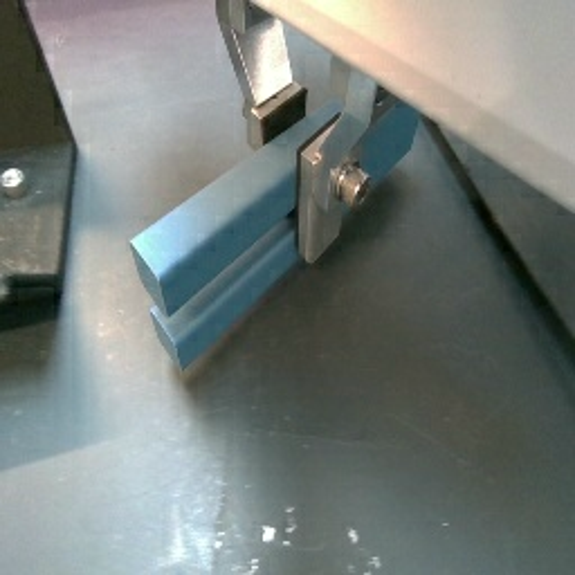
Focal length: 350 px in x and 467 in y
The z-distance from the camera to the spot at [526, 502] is 12.0 cm.
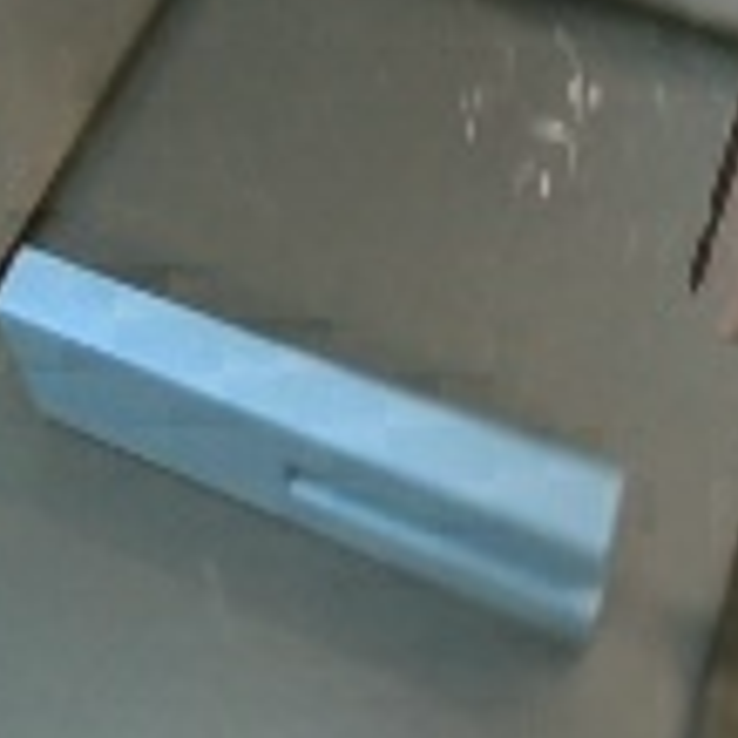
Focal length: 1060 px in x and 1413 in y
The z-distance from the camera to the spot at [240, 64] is 33.6 cm.
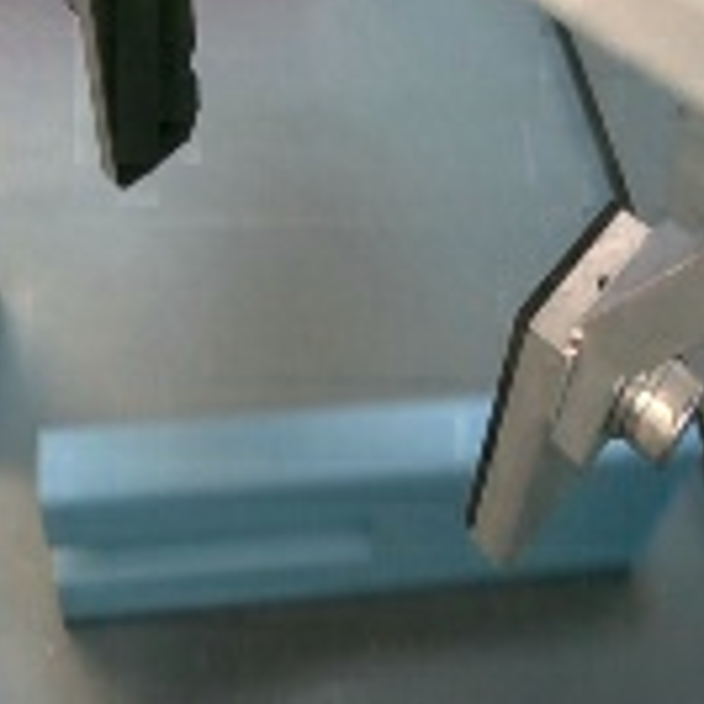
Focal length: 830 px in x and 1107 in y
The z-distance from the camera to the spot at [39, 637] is 19.0 cm.
